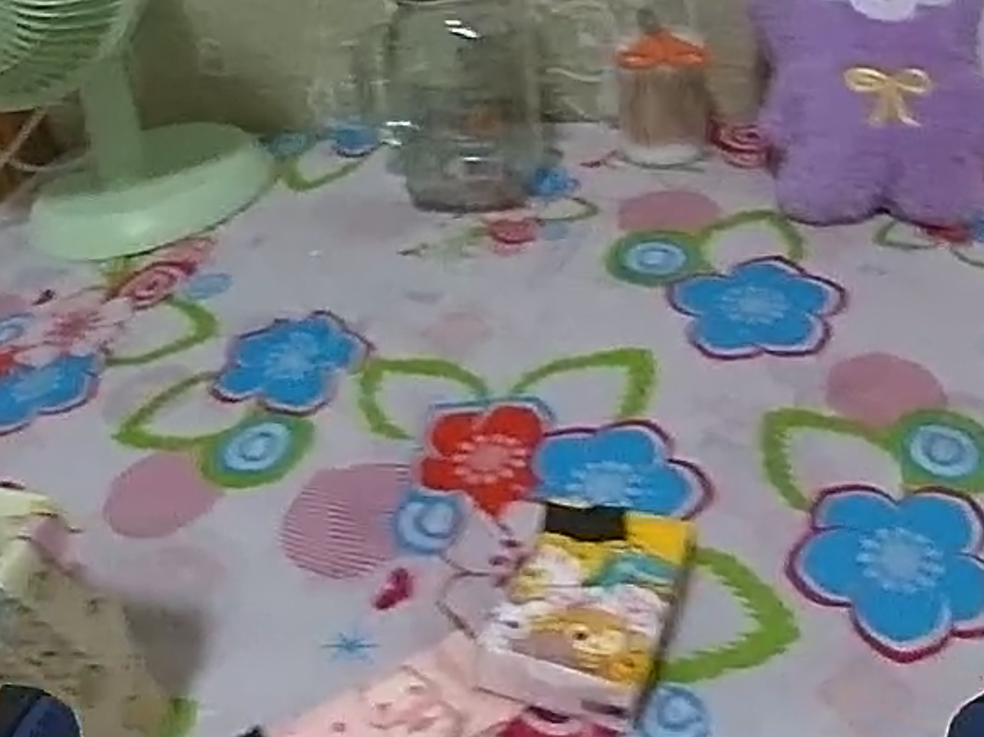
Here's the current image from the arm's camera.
Input: If a ripple spread out evenly in all directions from the camera, which object would it pass first, the purple plush rabbit or the cartoon-printed tissue packet at x=597, y=605?
a. the purple plush rabbit b. the cartoon-printed tissue packet
Output: b
Input: Would it be a mistake to describe the purple plush rabbit as being to the right of the cartoon-printed tissue packet at x=597, y=605 in this photo?
a. no b. yes
Output: a
Input: If the purple plush rabbit should be pushed toward the cartoon-printed tissue packet at x=597, y=605, do the fingers go on its left or right side in the camera image?
a. right b. left
Output: a
Input: If an editor dragged the two together until they overlapped, respecting occlusion by depth, which of the purple plush rabbit or the cartoon-printed tissue packet at x=597, y=605 would stay fully visible?
a. the cartoon-printed tissue packet b. the purple plush rabbit
Output: a
